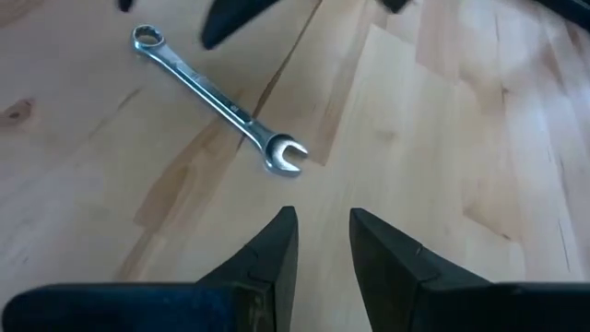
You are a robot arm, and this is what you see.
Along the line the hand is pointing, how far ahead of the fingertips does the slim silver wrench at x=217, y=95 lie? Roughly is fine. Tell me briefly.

About 0.06 meters along the axis.

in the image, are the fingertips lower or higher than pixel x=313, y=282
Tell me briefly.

In the image, the fingertips appear higher than pixel x=313, y=282.

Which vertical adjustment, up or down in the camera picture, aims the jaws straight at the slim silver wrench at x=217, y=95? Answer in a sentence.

That's a move up.

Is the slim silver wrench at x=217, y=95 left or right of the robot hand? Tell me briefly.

Left, that's it.

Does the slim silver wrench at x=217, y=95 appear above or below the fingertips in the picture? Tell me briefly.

In the picture, the slim silver wrench at x=217, y=95 is above the fingertips.

